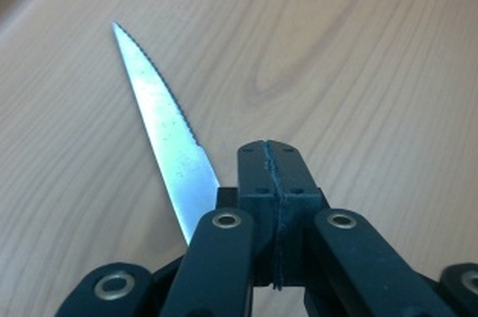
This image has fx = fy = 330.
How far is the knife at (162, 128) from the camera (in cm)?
14.0
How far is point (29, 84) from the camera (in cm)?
14.6
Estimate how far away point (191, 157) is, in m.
0.145
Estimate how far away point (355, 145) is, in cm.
16.2
